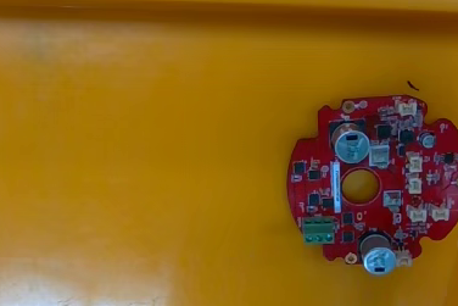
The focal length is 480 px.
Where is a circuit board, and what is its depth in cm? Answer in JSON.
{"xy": [420, 177], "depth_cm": 23.7}
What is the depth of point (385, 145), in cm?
23.5
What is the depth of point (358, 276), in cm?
27.1
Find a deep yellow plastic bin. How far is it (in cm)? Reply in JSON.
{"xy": [132, 45], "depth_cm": 22.6}
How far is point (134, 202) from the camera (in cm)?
25.3
